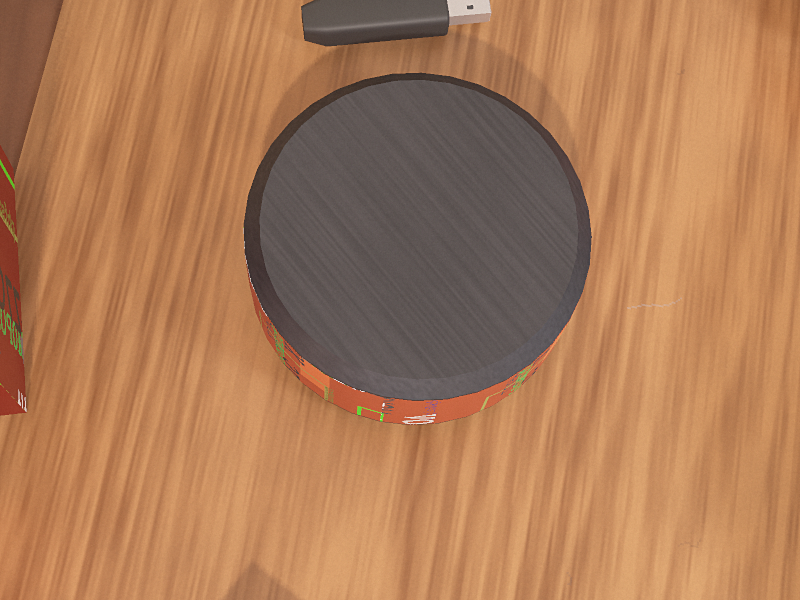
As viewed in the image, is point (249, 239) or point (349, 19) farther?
point (349, 19)

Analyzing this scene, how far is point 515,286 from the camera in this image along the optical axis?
0.329 m

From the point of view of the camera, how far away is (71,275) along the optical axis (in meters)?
0.361

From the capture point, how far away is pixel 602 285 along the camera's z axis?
368 millimetres

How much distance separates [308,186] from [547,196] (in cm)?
5.8

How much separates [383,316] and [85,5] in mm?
134

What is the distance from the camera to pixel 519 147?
34.0 cm

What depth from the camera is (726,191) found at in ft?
1.240

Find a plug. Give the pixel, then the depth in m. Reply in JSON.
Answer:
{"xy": [386, 19], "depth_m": 0.377}

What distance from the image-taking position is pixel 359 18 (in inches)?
14.82

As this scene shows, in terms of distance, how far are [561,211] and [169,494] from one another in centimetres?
12.0

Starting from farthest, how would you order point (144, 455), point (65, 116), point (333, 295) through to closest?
point (65, 116) → point (144, 455) → point (333, 295)

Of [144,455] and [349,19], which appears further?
[349,19]

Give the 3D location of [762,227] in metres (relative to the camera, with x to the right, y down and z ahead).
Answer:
(0.098, -0.020, 0.375)

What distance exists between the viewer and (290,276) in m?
0.327

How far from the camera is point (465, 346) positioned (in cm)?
32.4

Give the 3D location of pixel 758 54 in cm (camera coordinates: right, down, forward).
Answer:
(10.1, -6.9, 39.1)

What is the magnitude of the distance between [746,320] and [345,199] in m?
0.114
